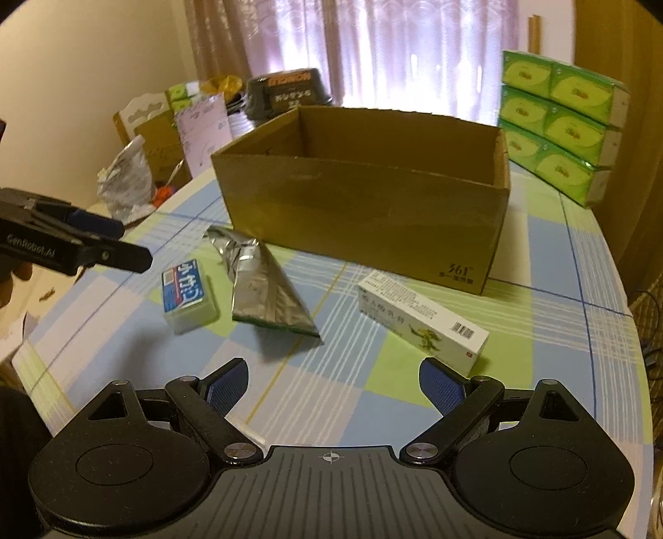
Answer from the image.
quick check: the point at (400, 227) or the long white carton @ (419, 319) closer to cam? the long white carton @ (419, 319)
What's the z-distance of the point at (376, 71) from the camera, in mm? 1257mm
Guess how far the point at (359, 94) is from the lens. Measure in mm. 1370mm
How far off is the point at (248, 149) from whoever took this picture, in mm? 389mm
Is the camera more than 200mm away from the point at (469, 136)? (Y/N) Y
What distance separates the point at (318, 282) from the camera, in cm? 34.5cm
